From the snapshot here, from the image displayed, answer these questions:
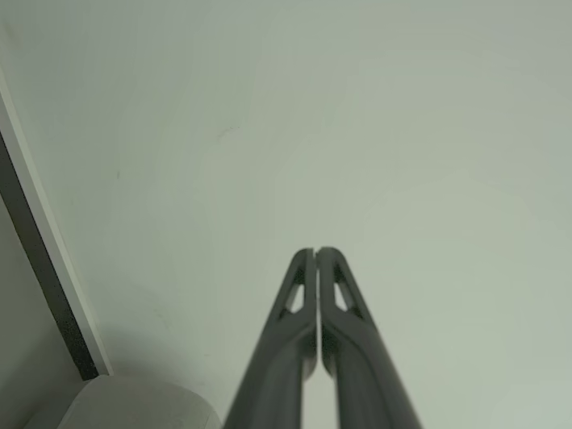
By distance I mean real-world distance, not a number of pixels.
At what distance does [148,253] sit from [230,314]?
0.591ft

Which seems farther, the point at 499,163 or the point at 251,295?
the point at 251,295

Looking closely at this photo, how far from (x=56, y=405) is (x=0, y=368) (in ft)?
0.477

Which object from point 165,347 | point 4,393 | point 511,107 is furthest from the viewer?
point 165,347

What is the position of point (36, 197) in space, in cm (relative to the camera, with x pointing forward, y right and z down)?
(62.0, -38.3, -2.5)

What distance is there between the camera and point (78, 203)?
2.073 ft

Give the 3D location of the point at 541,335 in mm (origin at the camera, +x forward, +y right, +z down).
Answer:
(675, 468, 221)

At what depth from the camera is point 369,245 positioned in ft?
2.050

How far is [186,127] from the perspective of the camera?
1.837 ft

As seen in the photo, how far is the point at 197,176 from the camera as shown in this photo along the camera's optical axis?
593 millimetres

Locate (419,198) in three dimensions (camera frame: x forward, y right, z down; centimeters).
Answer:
(58.1, 20.1, -2.3)

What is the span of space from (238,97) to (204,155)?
0.324 feet

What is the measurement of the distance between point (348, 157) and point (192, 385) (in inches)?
22.98

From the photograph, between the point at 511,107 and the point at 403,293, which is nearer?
the point at 511,107

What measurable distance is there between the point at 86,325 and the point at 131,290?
12.3 cm

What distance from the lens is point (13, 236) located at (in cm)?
63.9

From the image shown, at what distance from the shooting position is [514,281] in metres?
0.632

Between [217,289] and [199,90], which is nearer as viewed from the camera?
[199,90]

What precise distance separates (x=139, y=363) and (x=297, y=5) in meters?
0.712

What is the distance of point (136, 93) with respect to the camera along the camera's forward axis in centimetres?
54.3

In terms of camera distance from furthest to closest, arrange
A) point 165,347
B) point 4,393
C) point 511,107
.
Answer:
point 165,347 > point 4,393 > point 511,107

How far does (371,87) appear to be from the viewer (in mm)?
514

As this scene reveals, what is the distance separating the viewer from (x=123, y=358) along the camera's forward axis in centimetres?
79.5
